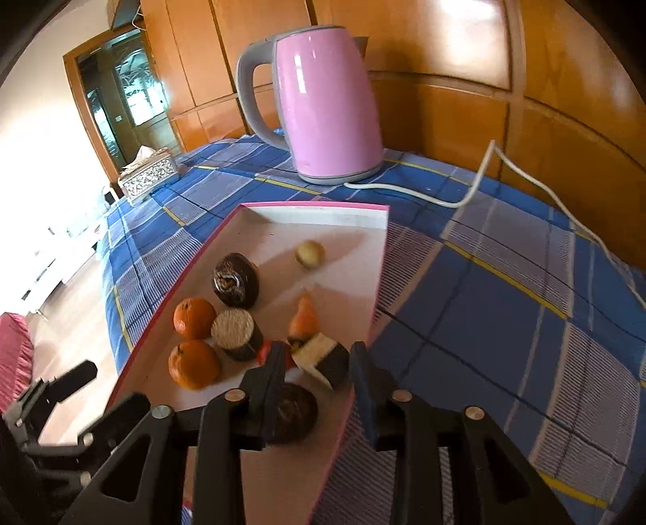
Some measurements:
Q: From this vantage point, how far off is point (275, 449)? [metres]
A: About 0.137 metres.
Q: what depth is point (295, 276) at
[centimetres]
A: About 23.6 centimetres.
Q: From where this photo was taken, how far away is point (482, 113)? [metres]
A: About 0.259 metres.
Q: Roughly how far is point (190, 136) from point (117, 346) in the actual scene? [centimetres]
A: About 123.6 centimetres.
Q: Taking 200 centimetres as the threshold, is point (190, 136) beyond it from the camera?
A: No.
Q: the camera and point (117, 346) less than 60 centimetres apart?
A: Yes.
